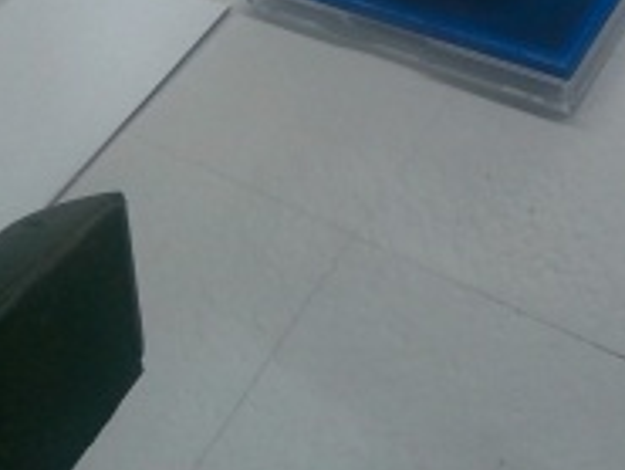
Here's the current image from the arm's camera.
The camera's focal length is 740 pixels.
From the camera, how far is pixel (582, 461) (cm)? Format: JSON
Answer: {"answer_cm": 16}
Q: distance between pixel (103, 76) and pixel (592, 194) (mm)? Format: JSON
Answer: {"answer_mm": 187}
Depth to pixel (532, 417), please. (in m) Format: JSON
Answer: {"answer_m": 0.17}
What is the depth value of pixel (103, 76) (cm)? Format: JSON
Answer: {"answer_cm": 29}
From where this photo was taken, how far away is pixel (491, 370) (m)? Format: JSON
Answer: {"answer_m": 0.18}
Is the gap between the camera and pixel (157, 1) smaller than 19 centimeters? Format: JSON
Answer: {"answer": false}
